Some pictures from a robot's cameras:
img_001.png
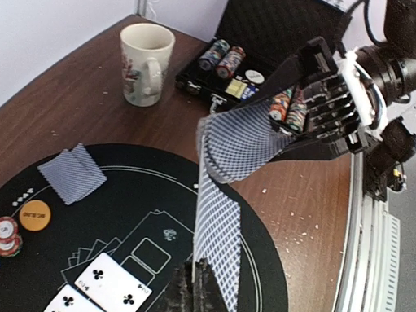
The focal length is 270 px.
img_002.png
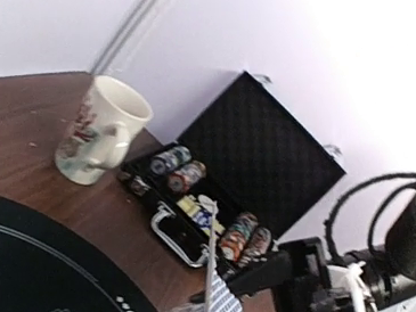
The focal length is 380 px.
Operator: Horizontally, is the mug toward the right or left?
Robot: left
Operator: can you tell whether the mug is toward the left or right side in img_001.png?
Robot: left
